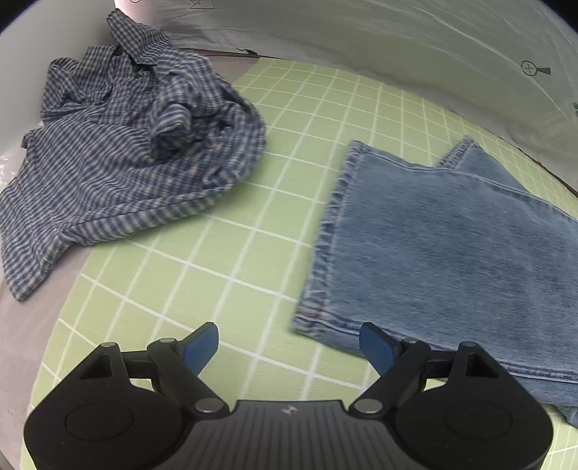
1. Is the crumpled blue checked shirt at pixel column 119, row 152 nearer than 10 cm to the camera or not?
no
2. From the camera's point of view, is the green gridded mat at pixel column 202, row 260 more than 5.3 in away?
yes
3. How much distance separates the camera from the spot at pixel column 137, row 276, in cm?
20.7 cm
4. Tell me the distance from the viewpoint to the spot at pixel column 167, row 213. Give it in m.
0.213 m
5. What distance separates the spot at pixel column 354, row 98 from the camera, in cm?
34.9 cm
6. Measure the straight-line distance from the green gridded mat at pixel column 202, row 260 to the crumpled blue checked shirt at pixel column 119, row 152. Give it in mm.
170 mm
